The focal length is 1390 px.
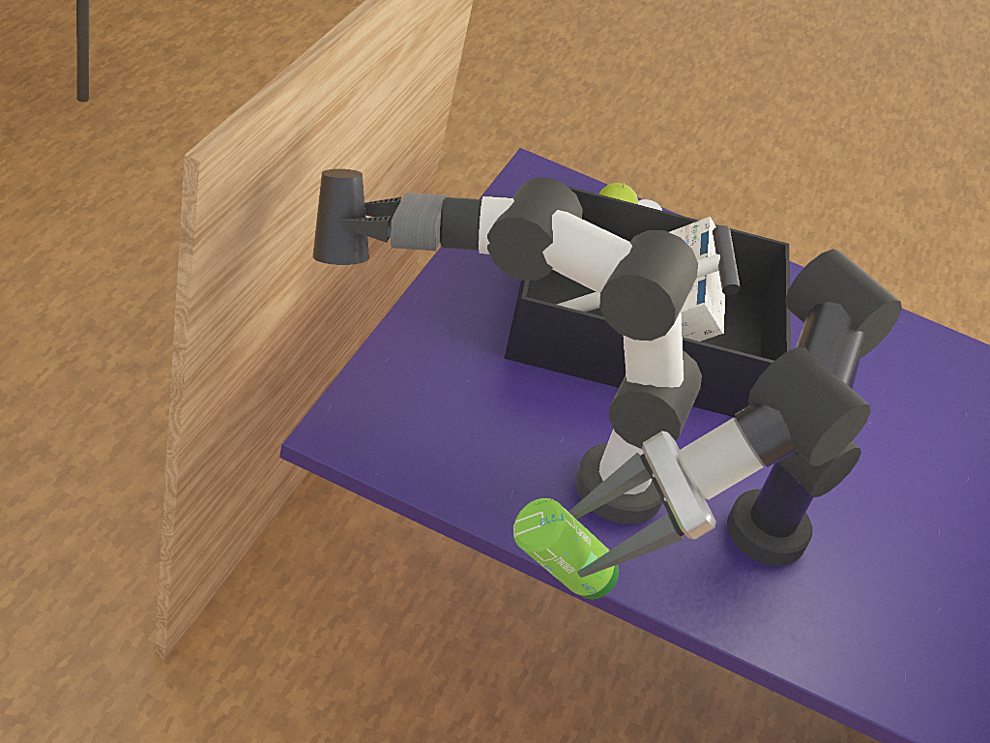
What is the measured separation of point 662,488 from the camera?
1.481m

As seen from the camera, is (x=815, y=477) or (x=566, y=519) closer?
(x=566, y=519)

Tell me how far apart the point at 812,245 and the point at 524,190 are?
6.183 ft

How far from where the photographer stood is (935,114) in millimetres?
4122

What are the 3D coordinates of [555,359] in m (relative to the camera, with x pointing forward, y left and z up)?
(2.048, -0.089, 0.018)

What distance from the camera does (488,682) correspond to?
2377 mm

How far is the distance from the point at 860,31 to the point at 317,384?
269.7cm

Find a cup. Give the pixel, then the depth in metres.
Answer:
(331, 213), 1.773 metres

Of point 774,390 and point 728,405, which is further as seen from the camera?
point 728,405

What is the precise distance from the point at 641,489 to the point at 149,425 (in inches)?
45.26

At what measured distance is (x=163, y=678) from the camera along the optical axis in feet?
7.402

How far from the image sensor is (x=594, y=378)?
6.766ft

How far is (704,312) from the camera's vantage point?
2.012m

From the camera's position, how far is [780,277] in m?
2.184

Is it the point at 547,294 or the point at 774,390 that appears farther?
the point at 547,294

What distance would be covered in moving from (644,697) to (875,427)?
652 mm

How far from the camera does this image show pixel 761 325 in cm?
223.6

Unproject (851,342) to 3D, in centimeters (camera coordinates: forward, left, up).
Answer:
(147.8, -37.9, 3.0)
